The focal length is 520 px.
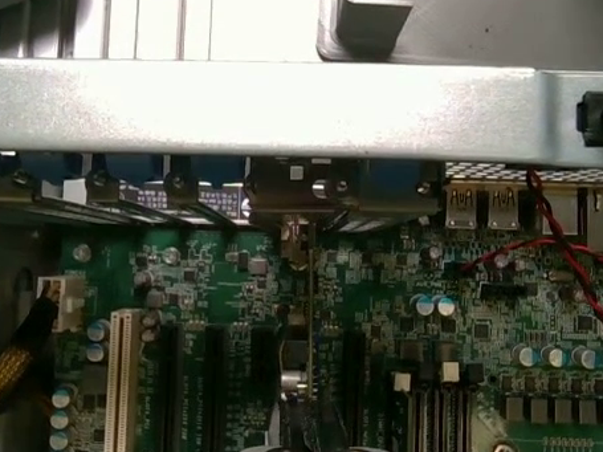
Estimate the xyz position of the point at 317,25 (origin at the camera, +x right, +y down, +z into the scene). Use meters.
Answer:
(0.008, -0.098, 0.255)

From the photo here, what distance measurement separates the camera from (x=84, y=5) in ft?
0.82

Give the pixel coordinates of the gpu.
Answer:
(312, 346)

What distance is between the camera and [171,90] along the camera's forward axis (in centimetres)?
8.9

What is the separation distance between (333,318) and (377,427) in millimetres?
51

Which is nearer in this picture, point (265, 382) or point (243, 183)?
point (243, 183)

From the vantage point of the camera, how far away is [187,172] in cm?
12.8

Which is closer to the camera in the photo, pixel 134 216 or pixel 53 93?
pixel 53 93

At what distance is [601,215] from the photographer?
215 mm

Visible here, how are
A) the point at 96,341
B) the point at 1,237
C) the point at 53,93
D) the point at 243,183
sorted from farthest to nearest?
the point at 96,341 > the point at 1,237 > the point at 243,183 > the point at 53,93

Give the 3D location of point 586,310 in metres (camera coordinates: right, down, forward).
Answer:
(0.127, 0.038, 0.241)

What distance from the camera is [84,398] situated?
9.01 inches

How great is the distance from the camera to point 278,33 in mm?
254

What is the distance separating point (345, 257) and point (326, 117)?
0.505ft

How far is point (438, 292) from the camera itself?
239 millimetres

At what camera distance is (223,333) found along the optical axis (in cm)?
23.3

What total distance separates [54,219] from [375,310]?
14.1cm

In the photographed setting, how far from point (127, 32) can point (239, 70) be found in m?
0.19
